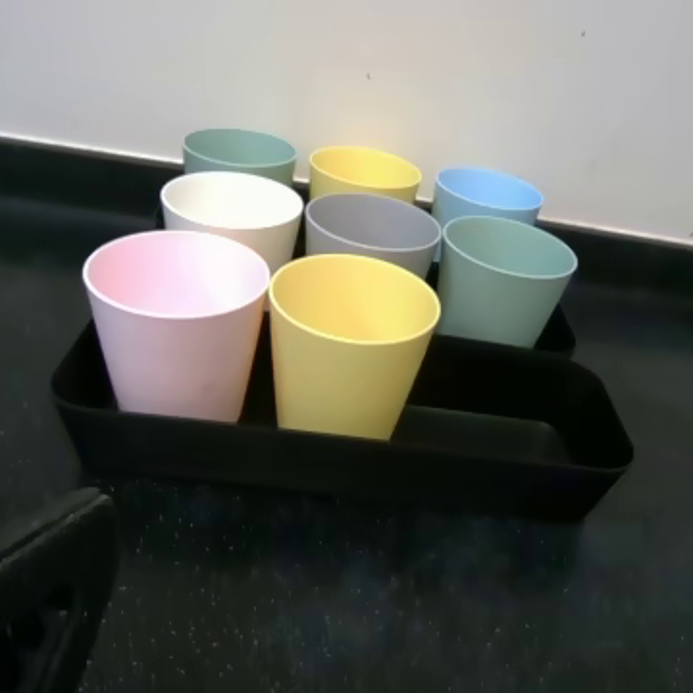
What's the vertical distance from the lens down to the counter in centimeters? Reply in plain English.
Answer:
The camera is at 22.2 centimeters.
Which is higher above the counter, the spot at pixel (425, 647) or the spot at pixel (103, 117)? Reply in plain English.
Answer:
The spot at pixel (103, 117) is higher.
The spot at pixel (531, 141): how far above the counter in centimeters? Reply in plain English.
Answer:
Its height is 10.9 centimeters.
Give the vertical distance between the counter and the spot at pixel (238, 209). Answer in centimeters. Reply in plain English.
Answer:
Its height is 7.3 centimeters.
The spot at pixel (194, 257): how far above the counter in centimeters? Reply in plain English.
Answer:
It's 8.1 centimeters up.
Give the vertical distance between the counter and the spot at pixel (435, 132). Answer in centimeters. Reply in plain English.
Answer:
It's 10.4 centimeters up.
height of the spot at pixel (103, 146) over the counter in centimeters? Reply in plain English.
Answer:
Its height is 5.3 centimeters.
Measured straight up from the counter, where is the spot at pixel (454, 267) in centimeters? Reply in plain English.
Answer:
Its height is 8.0 centimeters.
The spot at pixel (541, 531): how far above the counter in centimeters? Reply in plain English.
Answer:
It's 0.0 centimeters up.
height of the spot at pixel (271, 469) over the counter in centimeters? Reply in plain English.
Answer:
It's 1.7 centimeters up.
